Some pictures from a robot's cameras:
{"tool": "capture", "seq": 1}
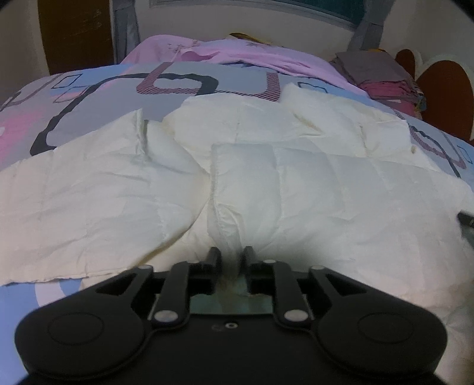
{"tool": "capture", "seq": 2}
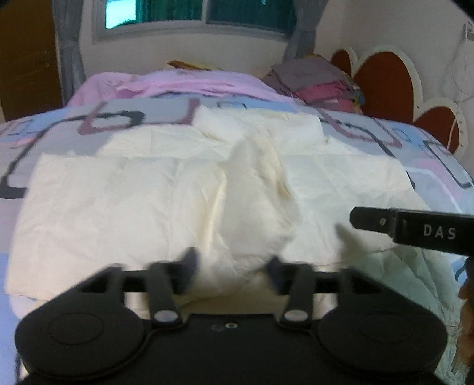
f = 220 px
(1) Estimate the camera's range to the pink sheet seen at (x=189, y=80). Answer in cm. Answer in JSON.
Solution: {"value_cm": 60.6}
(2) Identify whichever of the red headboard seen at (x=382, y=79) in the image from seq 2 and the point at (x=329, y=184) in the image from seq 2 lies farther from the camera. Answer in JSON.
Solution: {"value": "red headboard seen at (x=382, y=79) in the image from seq 2"}
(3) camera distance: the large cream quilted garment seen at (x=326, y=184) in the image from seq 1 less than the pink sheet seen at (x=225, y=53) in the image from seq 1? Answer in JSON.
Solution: {"value": true}
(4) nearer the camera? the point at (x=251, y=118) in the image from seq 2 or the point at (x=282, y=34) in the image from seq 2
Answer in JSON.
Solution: {"value": "point at (x=251, y=118) in the image from seq 2"}
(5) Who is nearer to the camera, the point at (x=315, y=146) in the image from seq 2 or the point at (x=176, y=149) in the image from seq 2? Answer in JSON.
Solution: {"value": "point at (x=176, y=149) in the image from seq 2"}
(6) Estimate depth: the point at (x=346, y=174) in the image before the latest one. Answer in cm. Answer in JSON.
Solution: {"value_cm": 19.7}
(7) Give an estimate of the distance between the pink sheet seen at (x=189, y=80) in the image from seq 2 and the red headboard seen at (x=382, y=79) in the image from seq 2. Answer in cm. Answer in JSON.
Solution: {"value_cm": 131.8}
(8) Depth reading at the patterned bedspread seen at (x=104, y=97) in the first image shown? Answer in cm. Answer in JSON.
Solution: {"value_cm": 30.4}
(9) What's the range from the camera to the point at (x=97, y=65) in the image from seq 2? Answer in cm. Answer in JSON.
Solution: {"value_cm": 124.8}
